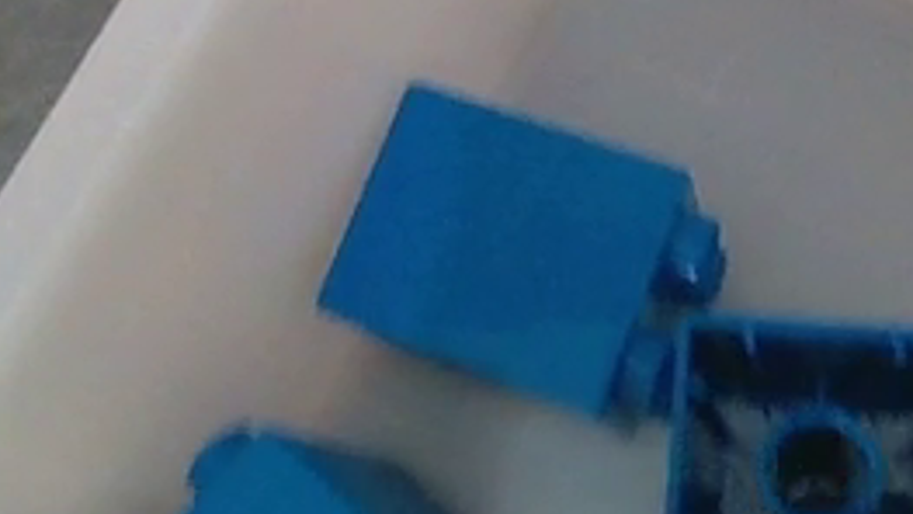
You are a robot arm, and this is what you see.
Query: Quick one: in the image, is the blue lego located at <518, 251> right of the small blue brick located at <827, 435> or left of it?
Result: left
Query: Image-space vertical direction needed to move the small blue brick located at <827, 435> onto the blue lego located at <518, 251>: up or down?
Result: up
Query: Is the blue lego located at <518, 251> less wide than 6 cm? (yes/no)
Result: yes
